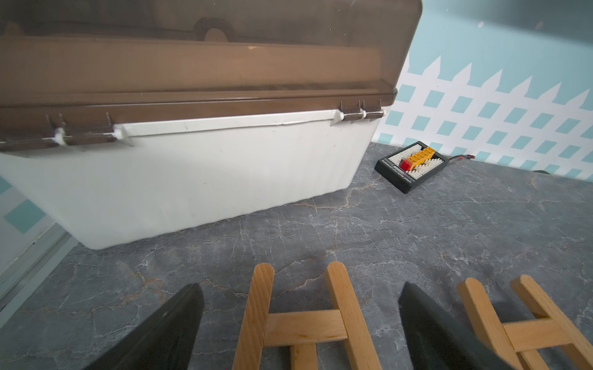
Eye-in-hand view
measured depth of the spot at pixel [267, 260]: 221 mm
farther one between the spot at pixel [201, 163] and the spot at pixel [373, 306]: the spot at pixel [373, 306]
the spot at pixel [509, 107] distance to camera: 413 mm
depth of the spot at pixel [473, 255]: 268 mm
